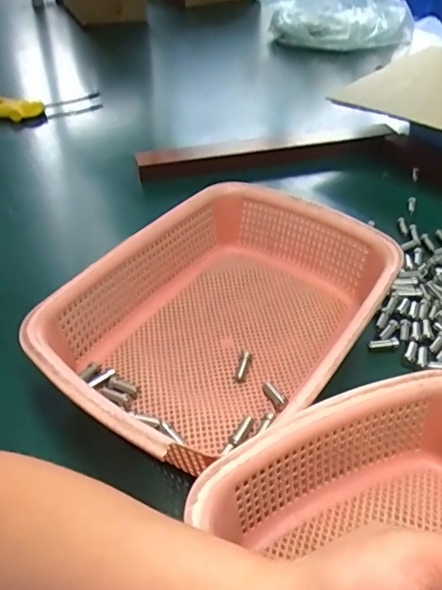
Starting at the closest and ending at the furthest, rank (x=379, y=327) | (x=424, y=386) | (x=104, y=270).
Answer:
1. (x=424, y=386)
2. (x=104, y=270)
3. (x=379, y=327)

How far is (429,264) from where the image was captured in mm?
514

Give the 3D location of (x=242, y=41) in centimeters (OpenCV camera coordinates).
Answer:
(4.8, -57.1, 110.8)

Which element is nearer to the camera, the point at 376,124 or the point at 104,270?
the point at 104,270

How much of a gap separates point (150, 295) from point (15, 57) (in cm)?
60.0

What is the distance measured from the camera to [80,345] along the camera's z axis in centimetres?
42.0

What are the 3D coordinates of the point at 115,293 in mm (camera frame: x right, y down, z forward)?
(-93, -1, 430)

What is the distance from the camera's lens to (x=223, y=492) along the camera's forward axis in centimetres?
27.5

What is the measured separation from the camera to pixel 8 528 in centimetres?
24.0

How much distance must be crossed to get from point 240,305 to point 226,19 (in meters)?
0.82

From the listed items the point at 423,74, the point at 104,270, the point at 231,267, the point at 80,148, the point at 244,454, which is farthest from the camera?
the point at 80,148

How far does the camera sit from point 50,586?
215mm

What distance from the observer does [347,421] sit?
1.003 ft

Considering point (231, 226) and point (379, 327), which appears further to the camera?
point (231, 226)

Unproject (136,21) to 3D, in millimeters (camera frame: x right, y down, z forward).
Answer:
(-157, -512, 921)

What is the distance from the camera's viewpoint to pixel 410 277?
501 mm

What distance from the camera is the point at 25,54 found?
33.63 inches

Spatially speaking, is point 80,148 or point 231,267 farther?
point 80,148

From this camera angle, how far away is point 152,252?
1.501 ft

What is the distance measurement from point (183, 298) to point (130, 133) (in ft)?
2.77

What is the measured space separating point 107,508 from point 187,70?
1077mm

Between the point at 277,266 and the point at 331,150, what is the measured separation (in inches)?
10.86

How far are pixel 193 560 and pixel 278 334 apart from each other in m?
0.27
